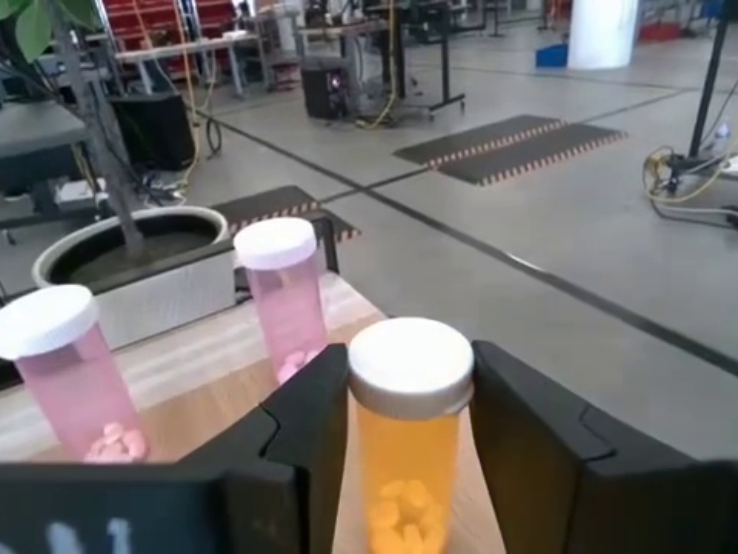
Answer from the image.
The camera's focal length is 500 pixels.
1. The white cap at x=409, y=359 — depth?
0.10 m
2. how far away is the spot at x=609, y=320 from the camera in this shot
1.72 m
3. Is the separation between the spot at x=199, y=48 and the camera under 7 m? Return a boolean.
true
4. Find the depth of the spot at x=454, y=233.
2.40 m
5. From the camera, how far is the spot at x=463, y=216?
2.54 m
6. Depth of the spot at x=343, y=114 from the viewer?
4.50 m
7. For this image, is the camera closer to the spot at x=511, y=287 or not, when compared with the spot at x=608, y=380? Return a boolean.
false
